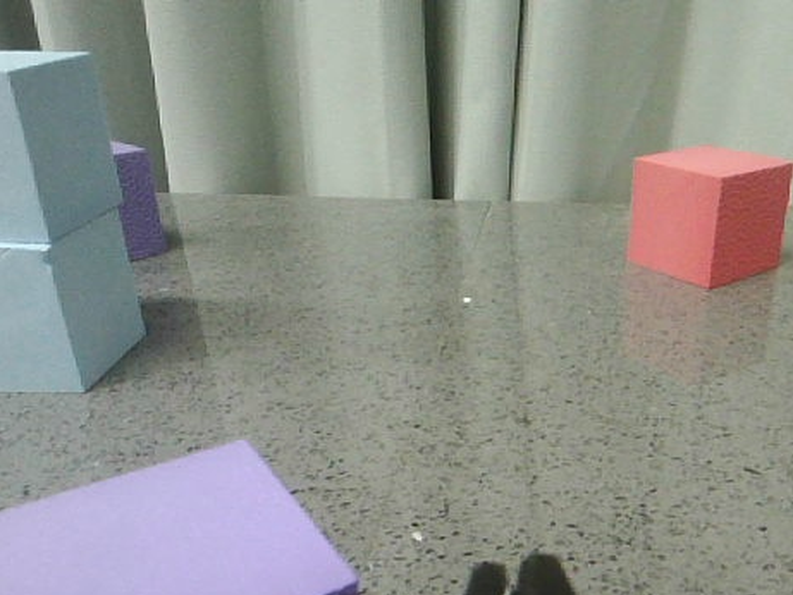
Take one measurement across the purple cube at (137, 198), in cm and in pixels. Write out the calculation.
Actual size ≈ 6.1 cm
Endpoints: (126, 146), (149, 255)
Size in the image = √((149 - 126)² + (255 - 146)²) = 111 px
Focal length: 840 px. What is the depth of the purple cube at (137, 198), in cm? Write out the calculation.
Distance = focal length · actual size / size in the image = 840 · 6.1 / 111 = 46.2 cm
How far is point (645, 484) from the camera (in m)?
0.28
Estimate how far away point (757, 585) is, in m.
0.24
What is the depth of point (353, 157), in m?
0.62
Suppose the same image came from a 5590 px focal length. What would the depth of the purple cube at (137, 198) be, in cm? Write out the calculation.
Distance = focal length · actual size / size in the image = 5590 · 6.1 / 111 = 307.2 cm
